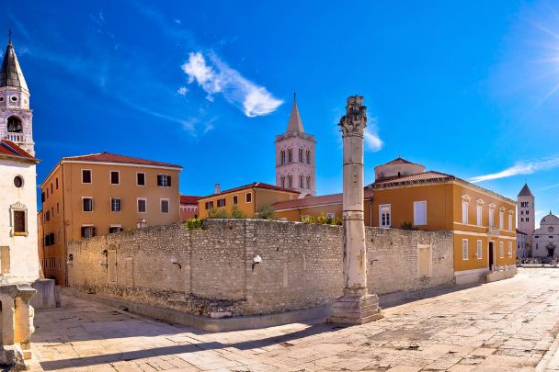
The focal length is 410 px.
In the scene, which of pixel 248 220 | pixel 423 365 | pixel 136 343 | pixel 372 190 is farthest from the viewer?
pixel 372 190

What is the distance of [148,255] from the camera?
17.5 meters

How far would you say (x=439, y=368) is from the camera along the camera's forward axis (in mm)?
7903

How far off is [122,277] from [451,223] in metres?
19.5

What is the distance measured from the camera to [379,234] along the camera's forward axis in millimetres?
19510

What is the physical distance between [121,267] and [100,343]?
9709 mm

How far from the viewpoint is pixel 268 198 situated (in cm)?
4062

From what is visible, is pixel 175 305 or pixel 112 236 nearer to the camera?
pixel 175 305

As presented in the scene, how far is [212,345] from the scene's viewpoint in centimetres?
1067

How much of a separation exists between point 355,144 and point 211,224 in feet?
19.4

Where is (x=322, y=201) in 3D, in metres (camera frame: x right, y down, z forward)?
(3.60, 1.33, 34.23)

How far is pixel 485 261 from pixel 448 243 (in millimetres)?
7912

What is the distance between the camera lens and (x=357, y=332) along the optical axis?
12.2 m

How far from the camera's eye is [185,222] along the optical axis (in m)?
15.2

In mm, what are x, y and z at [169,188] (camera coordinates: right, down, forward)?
(-9598, 272, 36246)

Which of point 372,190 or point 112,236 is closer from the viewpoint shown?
point 112,236

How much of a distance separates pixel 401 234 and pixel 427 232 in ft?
10.4

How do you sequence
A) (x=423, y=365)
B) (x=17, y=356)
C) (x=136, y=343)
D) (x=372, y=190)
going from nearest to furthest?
(x=17, y=356), (x=423, y=365), (x=136, y=343), (x=372, y=190)

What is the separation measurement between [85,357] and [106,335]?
2799 mm

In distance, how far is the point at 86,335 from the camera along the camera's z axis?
39.2 ft

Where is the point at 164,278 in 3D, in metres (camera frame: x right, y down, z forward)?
(-4.50, 3.64, 16.09)

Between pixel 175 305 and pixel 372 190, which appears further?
pixel 372 190

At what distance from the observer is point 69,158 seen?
31.8 metres
